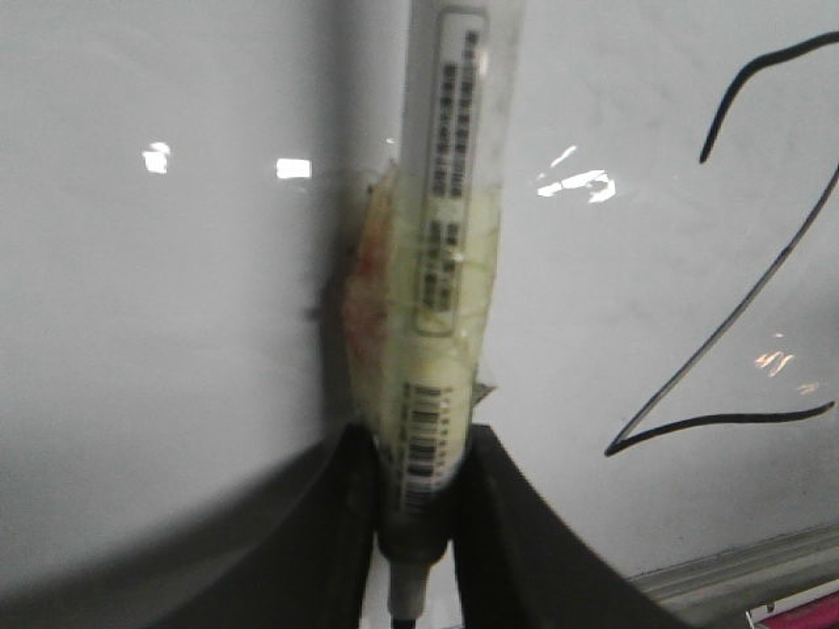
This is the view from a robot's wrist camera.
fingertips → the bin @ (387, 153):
Can't see any bin.
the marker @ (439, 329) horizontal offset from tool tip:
Right: 0.3 centimeters.
